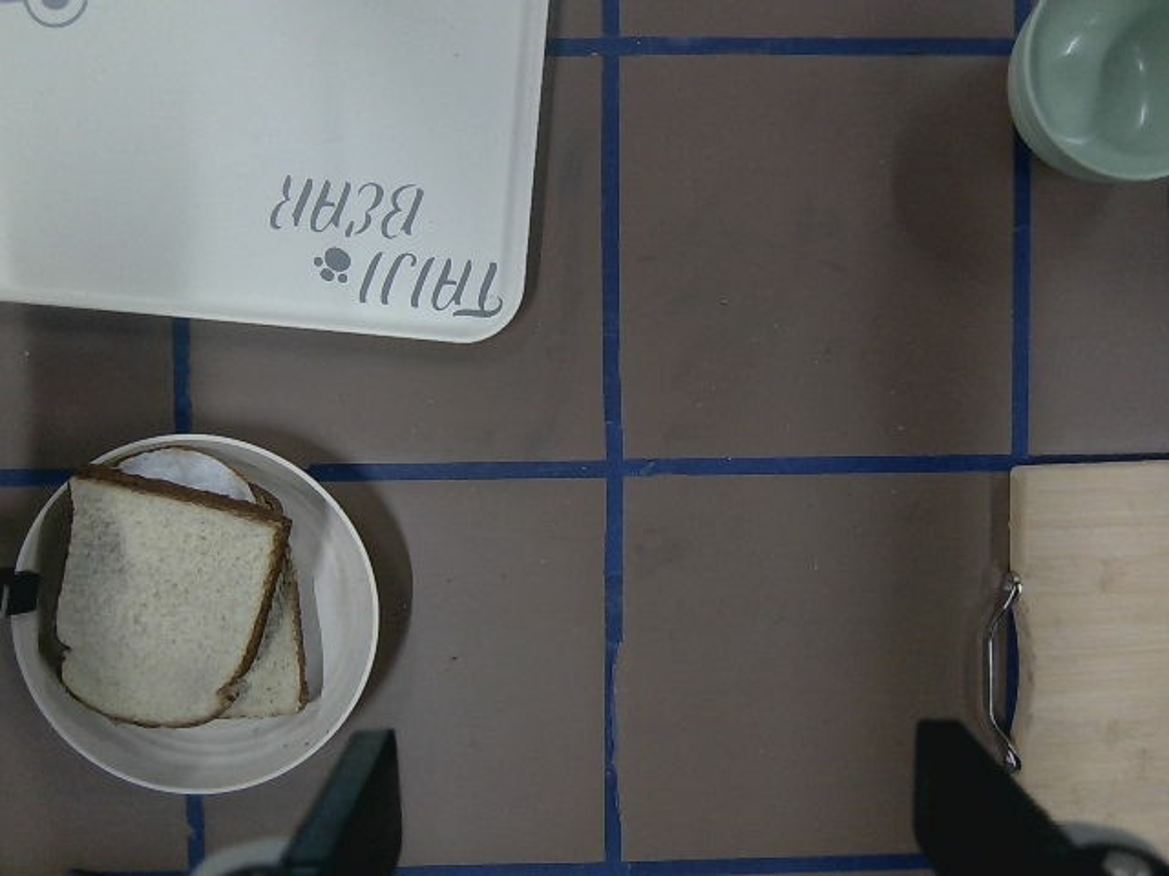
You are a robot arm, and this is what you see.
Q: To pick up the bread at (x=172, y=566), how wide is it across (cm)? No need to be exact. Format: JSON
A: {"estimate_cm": 11}
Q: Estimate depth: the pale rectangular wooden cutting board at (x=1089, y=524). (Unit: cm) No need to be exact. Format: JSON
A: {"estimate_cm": 48}
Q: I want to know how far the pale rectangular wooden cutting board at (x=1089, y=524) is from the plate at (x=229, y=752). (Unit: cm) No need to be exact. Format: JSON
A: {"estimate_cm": 50}
